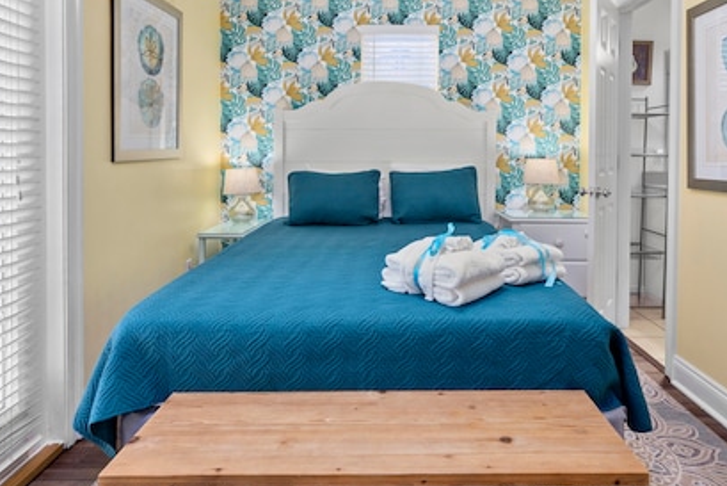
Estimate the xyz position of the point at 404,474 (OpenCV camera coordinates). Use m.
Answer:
(0.09, 0.49, 1.29)

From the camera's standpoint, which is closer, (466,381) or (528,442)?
(528,442)

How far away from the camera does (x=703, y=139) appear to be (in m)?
2.64

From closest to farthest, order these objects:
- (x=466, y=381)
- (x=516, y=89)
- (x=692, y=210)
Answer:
(x=466, y=381) → (x=692, y=210) → (x=516, y=89)

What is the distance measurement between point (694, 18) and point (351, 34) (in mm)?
2330

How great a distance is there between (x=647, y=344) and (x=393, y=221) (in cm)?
174

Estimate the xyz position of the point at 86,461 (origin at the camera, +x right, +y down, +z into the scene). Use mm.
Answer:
(-1037, 817, 2371)

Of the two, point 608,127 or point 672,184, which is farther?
point 608,127

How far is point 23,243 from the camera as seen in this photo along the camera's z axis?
232 cm

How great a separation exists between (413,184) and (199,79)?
1567mm

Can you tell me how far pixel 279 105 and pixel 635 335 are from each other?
9.41 feet

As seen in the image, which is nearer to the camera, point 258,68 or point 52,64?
point 52,64

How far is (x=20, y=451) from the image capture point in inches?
92.0

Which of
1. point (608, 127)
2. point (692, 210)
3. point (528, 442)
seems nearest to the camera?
point (528, 442)

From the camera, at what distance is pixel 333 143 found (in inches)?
164

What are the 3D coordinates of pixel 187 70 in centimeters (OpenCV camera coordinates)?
(-108, -107, 371)

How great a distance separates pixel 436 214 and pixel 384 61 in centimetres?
131

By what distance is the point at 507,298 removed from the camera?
190cm

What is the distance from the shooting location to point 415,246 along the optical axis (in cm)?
207

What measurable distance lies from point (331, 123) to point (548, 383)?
286 centimetres

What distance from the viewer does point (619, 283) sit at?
12.5 feet

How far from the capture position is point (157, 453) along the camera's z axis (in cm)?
139

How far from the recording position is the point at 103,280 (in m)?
2.73
